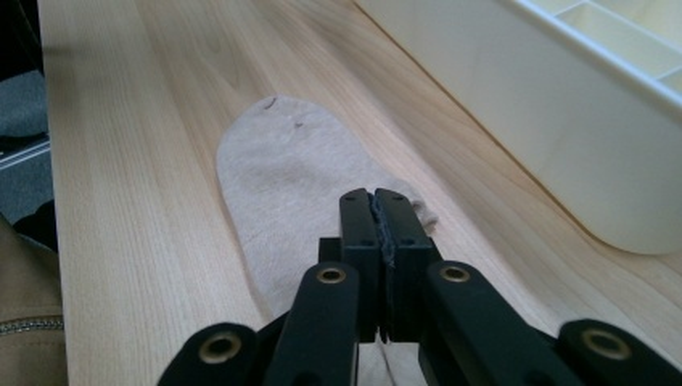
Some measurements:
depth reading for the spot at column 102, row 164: 8.4 inches
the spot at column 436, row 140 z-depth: 7.8 inches
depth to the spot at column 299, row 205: 7.2 inches
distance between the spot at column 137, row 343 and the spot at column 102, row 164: 4.7 inches
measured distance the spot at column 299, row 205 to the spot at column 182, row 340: 3.2 inches
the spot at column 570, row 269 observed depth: 6.0 inches
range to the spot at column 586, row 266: 6.0 inches
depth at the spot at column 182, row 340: 6.0 inches
